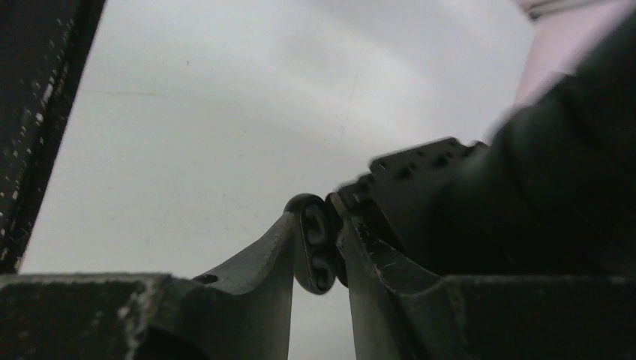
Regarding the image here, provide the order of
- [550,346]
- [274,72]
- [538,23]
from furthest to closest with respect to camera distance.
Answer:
1. [538,23]
2. [274,72]
3. [550,346]

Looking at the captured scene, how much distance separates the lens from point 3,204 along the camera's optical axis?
295 millimetres

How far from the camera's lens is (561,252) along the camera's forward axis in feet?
0.244

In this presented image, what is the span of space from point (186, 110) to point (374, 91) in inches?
10.78

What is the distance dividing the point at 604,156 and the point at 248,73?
38.3 centimetres

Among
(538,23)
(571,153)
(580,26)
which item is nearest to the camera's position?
(571,153)

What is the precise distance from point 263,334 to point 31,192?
0.357m

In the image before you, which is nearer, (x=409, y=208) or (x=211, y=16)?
(x=409, y=208)

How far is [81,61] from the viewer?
0.310m

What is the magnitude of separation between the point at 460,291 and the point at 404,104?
526 mm

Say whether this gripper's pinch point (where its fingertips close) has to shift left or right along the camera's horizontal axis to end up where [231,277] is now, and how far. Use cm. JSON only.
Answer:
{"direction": "left", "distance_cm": 2.0}

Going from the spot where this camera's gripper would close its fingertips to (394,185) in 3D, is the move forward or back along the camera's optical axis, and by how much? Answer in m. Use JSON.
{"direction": "back", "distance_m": 0.033}

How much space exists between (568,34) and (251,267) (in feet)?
2.718

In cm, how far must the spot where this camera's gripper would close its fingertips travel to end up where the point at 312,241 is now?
5.5

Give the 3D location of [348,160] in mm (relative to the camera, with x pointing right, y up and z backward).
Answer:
(42, 32, -488)

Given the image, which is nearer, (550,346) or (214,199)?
(550,346)

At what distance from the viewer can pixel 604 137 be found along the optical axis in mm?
60

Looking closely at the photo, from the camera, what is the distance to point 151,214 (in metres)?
0.362

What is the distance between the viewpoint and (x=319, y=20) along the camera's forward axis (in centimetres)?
42.8

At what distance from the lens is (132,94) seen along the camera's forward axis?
13.19 inches

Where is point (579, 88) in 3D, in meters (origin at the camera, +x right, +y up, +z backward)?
(0.052, 0.019, -0.064)

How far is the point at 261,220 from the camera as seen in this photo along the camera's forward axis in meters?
0.432

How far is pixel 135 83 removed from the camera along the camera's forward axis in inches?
13.19

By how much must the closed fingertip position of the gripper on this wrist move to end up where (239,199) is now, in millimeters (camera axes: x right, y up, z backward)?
(-103, -6, -262)

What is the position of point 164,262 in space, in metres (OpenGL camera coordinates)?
(-0.184, -0.096, -0.378)

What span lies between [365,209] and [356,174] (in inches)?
15.18
